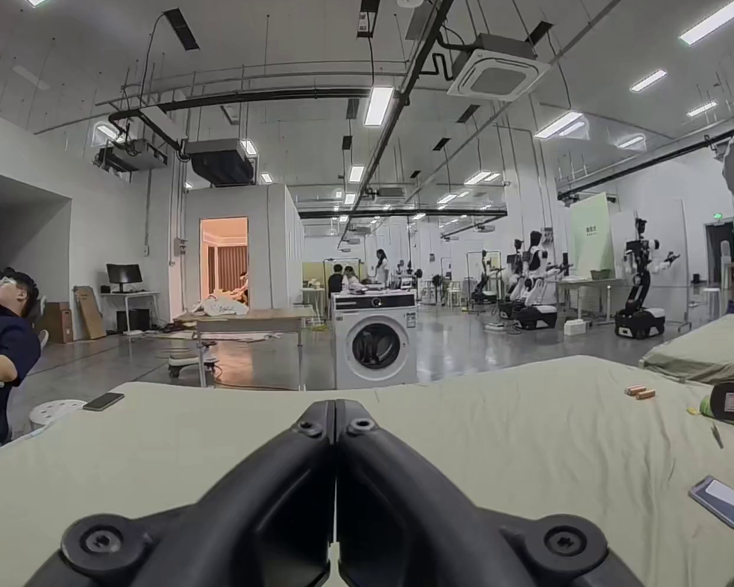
Point [450, 111] appears at a camera distance of 7.8 meters.
Of point [513, 56] and point [233, 157], the one in front from the camera's view is point [513, 56].
Depth comparison of point [531, 405] and point [581, 204]: the farther is point [581, 204].
Relative to the camera, point [292, 406] sits at a depth of 1.0 meters.
The camera is separated from point [601, 206] by 4.6 meters.
The Euclidean distance from point [292, 406] to point [513, 56] measures 4.0 meters.
